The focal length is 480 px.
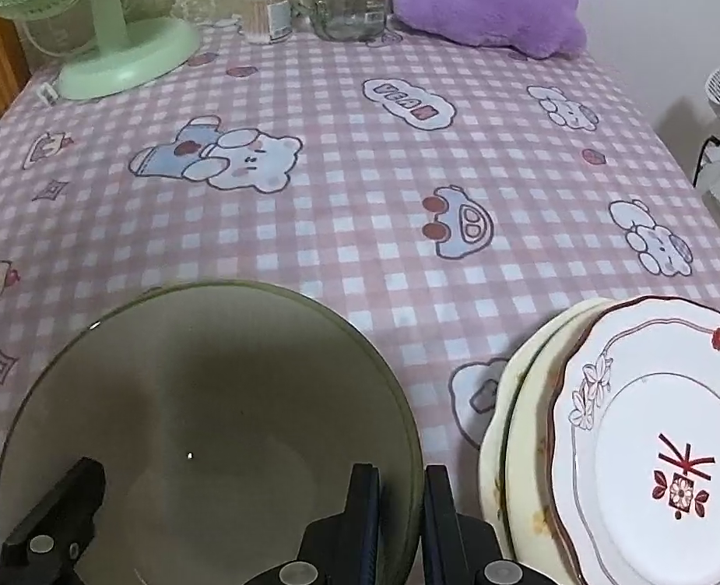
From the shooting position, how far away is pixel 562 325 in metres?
0.218

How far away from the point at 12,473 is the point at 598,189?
402mm

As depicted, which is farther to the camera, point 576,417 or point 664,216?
point 664,216

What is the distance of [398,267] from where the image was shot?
0.282m

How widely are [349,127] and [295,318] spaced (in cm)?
26.7

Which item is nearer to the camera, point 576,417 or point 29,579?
point 29,579

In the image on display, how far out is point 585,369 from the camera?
185mm

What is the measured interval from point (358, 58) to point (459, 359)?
1.123ft

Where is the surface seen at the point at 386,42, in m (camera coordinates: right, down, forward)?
(0.024, -0.276, 0.475)

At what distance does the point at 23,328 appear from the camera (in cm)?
24.9

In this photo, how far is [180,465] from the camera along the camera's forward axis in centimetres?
14.8

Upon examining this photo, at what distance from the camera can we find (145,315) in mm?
144

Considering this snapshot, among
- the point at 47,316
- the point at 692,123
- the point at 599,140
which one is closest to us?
the point at 47,316

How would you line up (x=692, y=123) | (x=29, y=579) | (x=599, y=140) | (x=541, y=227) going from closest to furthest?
(x=29, y=579)
(x=541, y=227)
(x=599, y=140)
(x=692, y=123)

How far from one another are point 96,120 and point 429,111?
304 mm

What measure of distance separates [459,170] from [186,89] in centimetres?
26.7

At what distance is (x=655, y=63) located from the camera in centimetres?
58.1

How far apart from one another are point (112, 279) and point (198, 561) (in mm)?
196

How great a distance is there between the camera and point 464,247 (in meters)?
0.294

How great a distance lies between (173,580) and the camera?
0.423ft

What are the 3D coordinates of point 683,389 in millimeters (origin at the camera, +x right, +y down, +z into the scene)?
(170, 46, 206)

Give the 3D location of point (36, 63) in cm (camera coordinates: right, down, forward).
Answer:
(-45.9, -34.1, 50.9)
